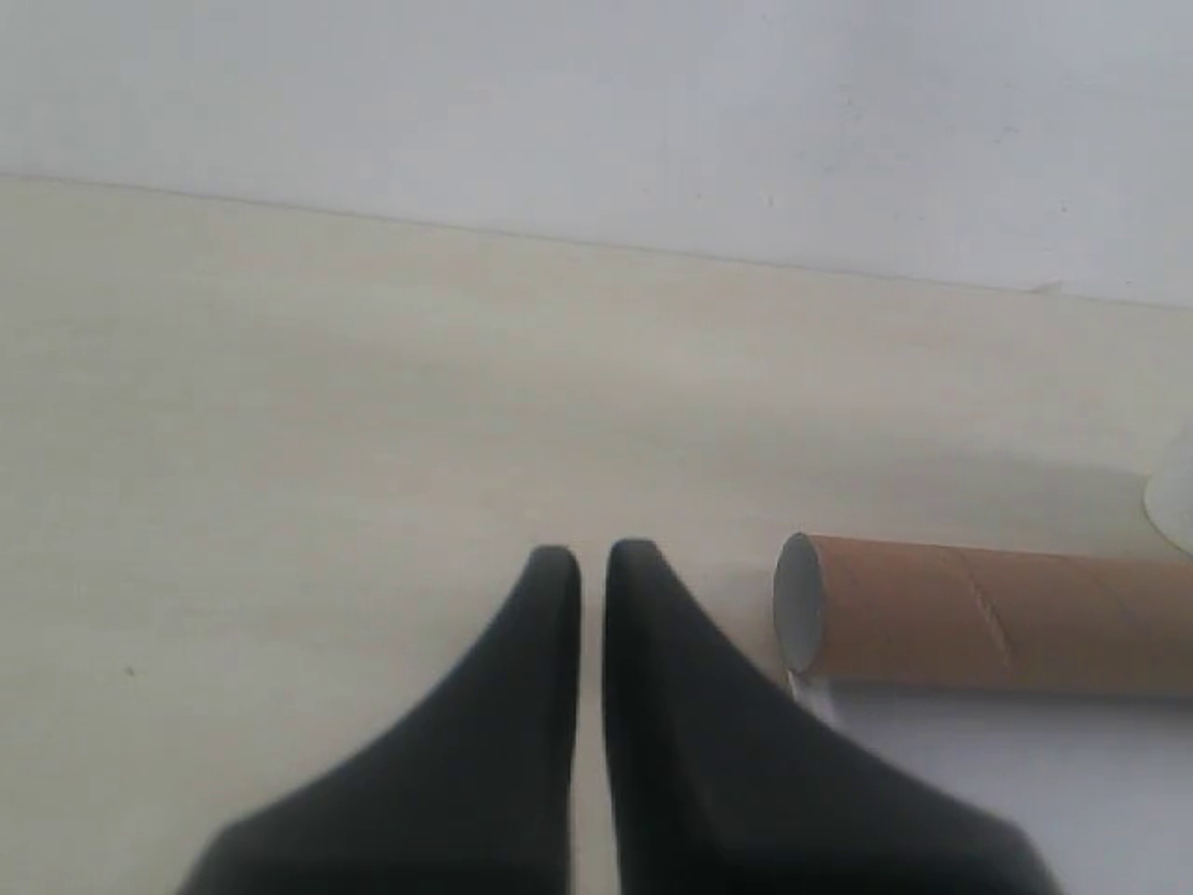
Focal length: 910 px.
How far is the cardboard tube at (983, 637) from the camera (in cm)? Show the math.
True span ≈ 4.9 cm
Endpoints: (980, 687), (990, 551)
Apparent span = √((990 - 980)² + (687 - 551)²) = 136 px
Distance from the camera = focal length · true span / apparent span = 910 · 4.9 / 136 = 32.8 cm
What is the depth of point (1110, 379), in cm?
58.4
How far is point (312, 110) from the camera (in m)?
0.620
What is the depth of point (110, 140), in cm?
64.1
